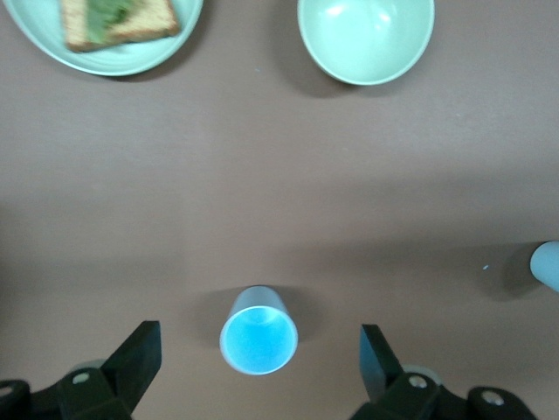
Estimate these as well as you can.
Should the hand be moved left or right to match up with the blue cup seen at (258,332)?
I'd say left.

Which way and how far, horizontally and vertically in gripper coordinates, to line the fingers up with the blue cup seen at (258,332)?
The gripper should go 1.8 cm left and 10.2 cm down.

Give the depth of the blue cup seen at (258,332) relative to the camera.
It's 40.6 cm away.

